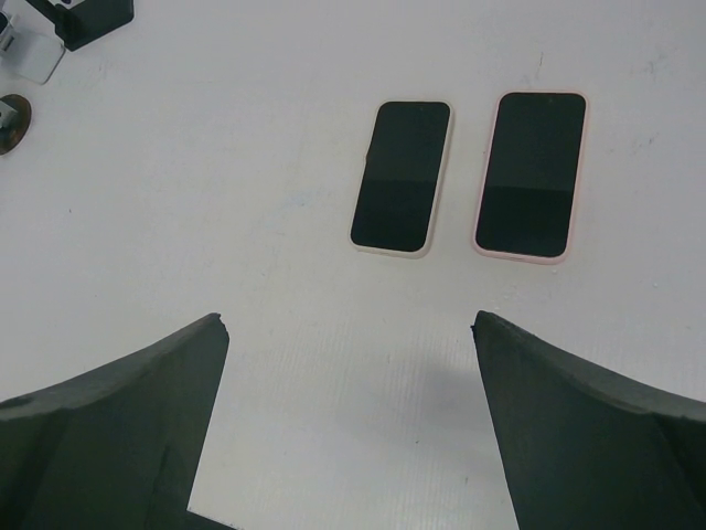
Which half of the picture (left or right) would you mask so that the phone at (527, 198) stays visible?
A) right
B) left
Answer: B)
If the image is split into two equal columns numbered 0 and 1 from the right, which holds the phone, column 1 or column 0?
A) column 0
B) column 1
Answer: A)
